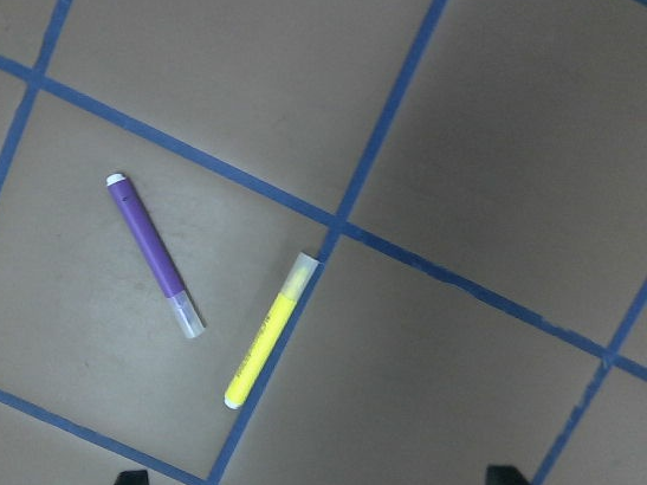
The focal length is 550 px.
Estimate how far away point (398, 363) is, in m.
0.426
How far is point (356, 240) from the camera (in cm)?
40.7
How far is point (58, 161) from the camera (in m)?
0.394
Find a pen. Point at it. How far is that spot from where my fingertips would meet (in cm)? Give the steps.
Where the fingertips would meet: at (314, 478), depth ≈ 16.0 cm
Pen: at (122, 192), depth ≈ 39.3 cm
Forward = object depth - fingertip depth = 39.3 - 16.0 = 23.3 cm
Right of the fingertips ≈ -12.0 cm
Down from the fingertips ≈ -12.1 cm
Distance = sqrt(forward^2 + right^2 + down^2) = sqrt(23.3^2 + (-12.0)^2 + (-12.1)^2) = 28.9 cm
